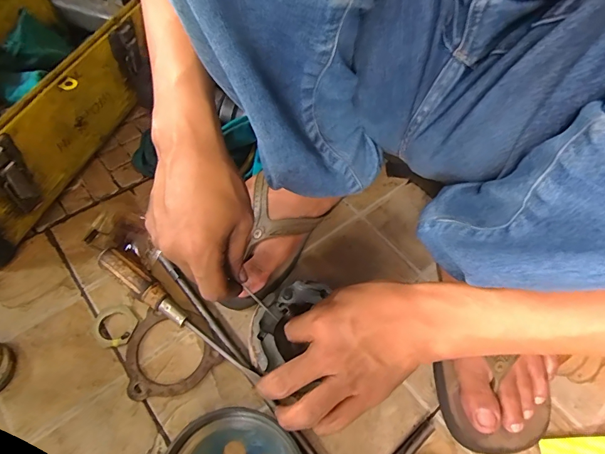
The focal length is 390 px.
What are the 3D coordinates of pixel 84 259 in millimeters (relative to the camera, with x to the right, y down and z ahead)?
(-237, 36, 413)

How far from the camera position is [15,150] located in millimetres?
355

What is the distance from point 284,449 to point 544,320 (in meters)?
0.223

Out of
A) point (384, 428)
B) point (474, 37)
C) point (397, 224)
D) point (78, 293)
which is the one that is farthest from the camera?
point (397, 224)

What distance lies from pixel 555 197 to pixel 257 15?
17.6 cm

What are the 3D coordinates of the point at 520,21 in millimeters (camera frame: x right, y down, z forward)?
(138, -131, 256)

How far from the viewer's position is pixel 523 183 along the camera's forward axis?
0.721ft

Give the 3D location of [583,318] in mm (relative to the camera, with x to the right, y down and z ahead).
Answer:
(177, 58, 257)

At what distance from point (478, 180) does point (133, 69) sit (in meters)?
0.417

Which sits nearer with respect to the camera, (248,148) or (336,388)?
(336,388)

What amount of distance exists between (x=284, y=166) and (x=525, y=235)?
0.160 m

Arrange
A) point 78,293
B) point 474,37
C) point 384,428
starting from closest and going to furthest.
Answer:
point 474,37, point 384,428, point 78,293

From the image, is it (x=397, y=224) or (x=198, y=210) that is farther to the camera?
(x=397, y=224)

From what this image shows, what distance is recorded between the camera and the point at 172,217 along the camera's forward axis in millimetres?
291

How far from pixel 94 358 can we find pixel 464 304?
327 millimetres

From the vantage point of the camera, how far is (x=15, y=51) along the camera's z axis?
1.492 ft

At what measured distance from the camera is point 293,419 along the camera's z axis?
0.294m

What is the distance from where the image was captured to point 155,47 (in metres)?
0.303

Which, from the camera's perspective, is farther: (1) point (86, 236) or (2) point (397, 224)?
(2) point (397, 224)

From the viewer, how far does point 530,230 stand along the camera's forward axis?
23.3cm

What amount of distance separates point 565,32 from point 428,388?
12.13 inches

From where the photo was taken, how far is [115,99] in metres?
0.484

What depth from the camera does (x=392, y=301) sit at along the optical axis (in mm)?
307
